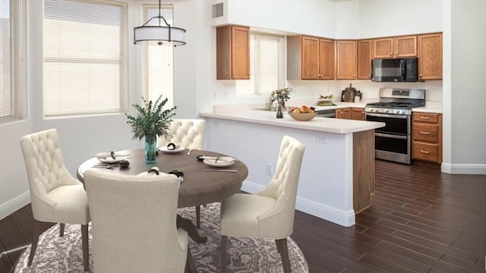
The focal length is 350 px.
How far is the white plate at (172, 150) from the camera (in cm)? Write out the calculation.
Opposite edges: (158, 149), (185, 149)
True size ≈ 23.3 cm
Size in pixels = 185 − 158 = 27 px
Depth = focal length × true size ÷ size in pixels = 350 × 23.3 ÷ 27 = 302.0 cm
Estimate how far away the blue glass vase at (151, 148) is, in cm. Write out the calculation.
Opposite edges: (150, 136), (151, 164)
True size ≈ 21.5 cm
Size in pixels = √((151 − 150)² + (164 − 136)²) = 28 px
Depth = focal length × true size ÷ size in pixels = 350 × 21.5 ÷ 28 = 268.8 cm
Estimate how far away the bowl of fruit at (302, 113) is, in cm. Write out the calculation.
Opposite edges: (288, 112), (316, 112)
True size ≈ 29.4 cm
Size in pixels = 316 − 288 = 28 px
Depth = focal length × true size ÷ size in pixels = 350 × 29.4 ÷ 28 = 367.5 cm
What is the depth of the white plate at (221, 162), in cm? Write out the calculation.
Opposite edges: (202, 161), (235, 161)
True size ≈ 24.3 cm
Size in pixels = 235 − 202 = 33 px
Depth = focal length × true size ÷ size in pixels = 350 × 24.3 ÷ 33 = 257.7 cm
